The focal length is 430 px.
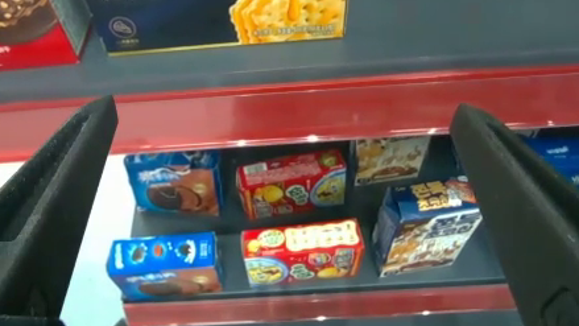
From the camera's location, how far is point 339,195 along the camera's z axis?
609mm

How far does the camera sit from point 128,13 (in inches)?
9.51

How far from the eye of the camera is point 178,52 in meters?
0.265

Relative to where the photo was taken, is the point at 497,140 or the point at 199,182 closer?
the point at 497,140

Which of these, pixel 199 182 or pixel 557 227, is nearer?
pixel 557 227

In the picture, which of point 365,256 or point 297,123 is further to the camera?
point 365,256

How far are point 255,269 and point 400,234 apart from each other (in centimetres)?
17.7

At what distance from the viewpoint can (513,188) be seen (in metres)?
0.099

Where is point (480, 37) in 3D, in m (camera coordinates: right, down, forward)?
(0.121, -0.080, 0.282)

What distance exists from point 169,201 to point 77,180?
0.497 m

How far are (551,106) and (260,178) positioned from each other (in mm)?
354

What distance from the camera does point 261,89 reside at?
0.253m

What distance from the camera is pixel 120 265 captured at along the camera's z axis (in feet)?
1.680

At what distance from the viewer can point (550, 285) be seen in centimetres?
8.9

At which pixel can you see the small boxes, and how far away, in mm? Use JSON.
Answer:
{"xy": [302, 254], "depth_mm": 524}

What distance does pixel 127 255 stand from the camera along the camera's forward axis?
0.519m

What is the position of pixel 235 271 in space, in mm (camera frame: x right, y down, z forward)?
(-70, 139, 568)

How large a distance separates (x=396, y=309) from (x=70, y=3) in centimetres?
50.8
